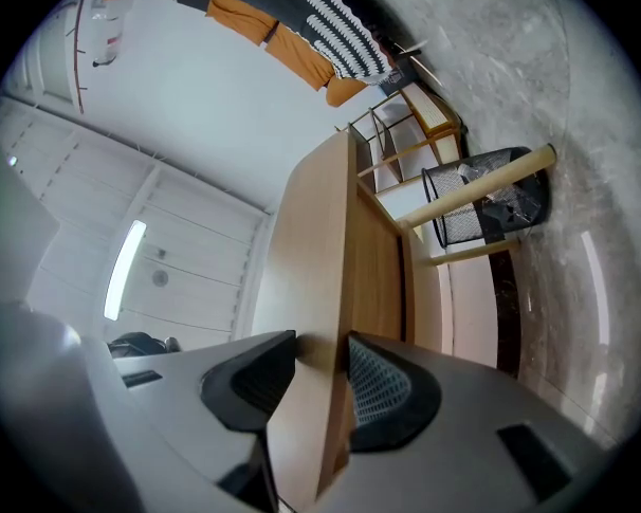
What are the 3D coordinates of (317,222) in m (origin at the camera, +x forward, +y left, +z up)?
(0.124, 0.002, 0.027)

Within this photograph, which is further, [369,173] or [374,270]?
[369,173]

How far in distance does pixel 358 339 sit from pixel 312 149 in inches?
76.37

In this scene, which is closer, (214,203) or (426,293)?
(426,293)

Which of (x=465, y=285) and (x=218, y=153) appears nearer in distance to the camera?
(x=465, y=285)

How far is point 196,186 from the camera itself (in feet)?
6.941

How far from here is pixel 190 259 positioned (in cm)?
198.8

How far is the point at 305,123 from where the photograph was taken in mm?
1305

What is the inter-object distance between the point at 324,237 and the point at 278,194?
2.512 meters

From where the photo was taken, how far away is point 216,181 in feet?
7.195

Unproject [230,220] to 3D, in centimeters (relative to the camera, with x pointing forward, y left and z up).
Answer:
(250.5, 156.2, 61.7)

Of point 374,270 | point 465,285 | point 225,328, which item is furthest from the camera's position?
point 225,328

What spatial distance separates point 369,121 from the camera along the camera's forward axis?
1.135 meters

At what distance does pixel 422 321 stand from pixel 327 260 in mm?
263

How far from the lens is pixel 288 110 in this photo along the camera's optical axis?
3.914ft

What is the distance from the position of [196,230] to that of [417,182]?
2824 millimetres

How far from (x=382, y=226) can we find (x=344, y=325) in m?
0.163

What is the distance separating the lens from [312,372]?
3.81 inches

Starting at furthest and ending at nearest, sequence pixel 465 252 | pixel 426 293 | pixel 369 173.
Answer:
1. pixel 369 173
2. pixel 465 252
3. pixel 426 293

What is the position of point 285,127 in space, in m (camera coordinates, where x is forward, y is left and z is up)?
(1.363, 0.371, 1.339)

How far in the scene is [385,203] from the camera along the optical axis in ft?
3.396

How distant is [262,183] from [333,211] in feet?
8.085

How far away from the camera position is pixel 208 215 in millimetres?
2251
